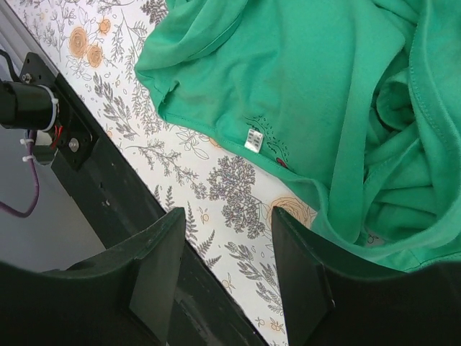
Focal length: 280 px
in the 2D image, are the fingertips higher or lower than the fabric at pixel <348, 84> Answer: lower
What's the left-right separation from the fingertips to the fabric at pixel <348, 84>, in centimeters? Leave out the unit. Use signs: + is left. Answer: -7.1
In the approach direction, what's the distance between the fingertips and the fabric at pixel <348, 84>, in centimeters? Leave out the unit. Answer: 6.8
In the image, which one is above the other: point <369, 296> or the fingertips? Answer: the fingertips
